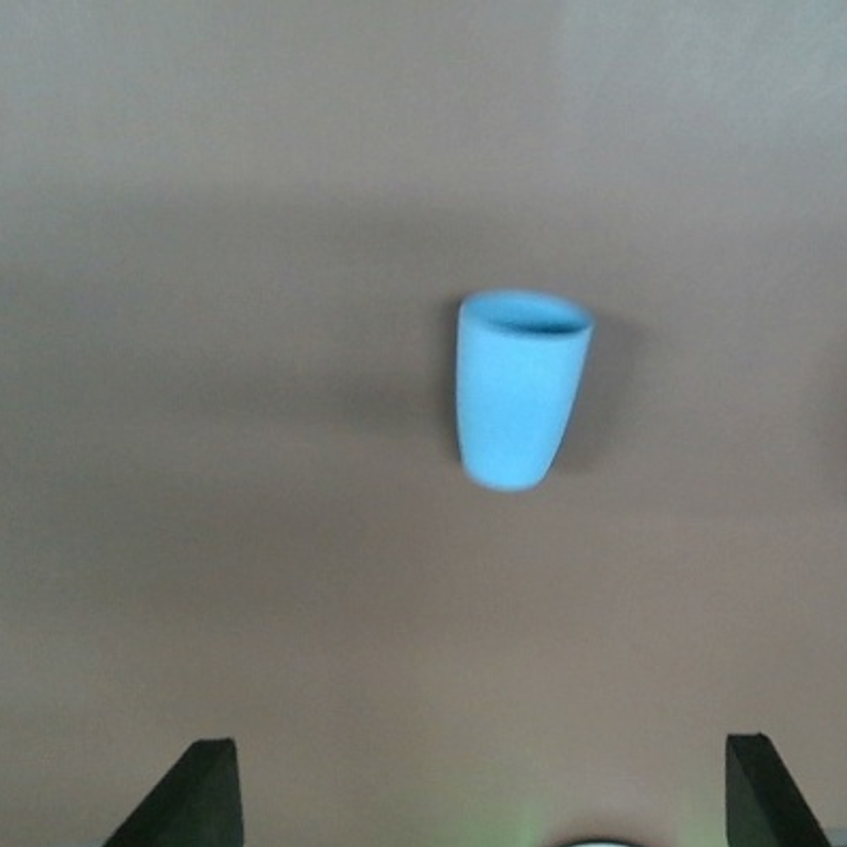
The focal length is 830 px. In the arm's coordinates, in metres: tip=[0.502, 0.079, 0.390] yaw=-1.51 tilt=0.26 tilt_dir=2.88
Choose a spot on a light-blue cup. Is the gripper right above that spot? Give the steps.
Light-blue cup: at (521, 338)
Where the gripper would land: (560, 351)
Gap right in the picture ≈ -0.022 m
Gap up in the picture ≈ 0.008 m
Picture right, in the arm's axes = (cos(yaw), sin(yaw)) = (cos(-1.51), sin(-1.51)) = (0.061, -0.998)
Picture up, in the arm's axes = (-sin(yaw), cos(yaw)) = (0.998, 0.061)
Move = gap right × picture right + gap up × picture up = -0.022 × (0.061, -0.998) + 0.008 × (0.998, 0.061) = (0.007, 0.022) m
Goal = tip + move = (0.502, 0.079) + (0.007, 0.022) = (0.509, 0.101) m
Length of the move = √(0.007² + 0.022²) = 0.023 m
Lined up (within 0.02 m)? 0.023 ≥ 0.02, so no
